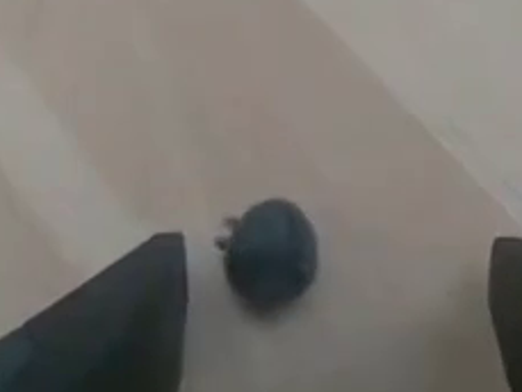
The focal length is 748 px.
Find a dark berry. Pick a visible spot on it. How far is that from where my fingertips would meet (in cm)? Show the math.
Where the fingertips would meet: at (347, 285), depth ≈ 10.9 cm
Dark berry: at (272, 251), depth ≈ 11.4 cm
Ahead = object depth - fingertip depth = 11.4 - 10.9 = 0.5 cm
Right of the fingertips ≈ -1.1 cm
Down from the fingertips ≈ -0.4 cm
Distance = √(ahead² + right² + down²) = √(0.5² + (-1.1)² + (-0.4)²) = 1.3 cm
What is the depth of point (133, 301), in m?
0.08
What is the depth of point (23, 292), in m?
0.11
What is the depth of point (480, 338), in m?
0.11
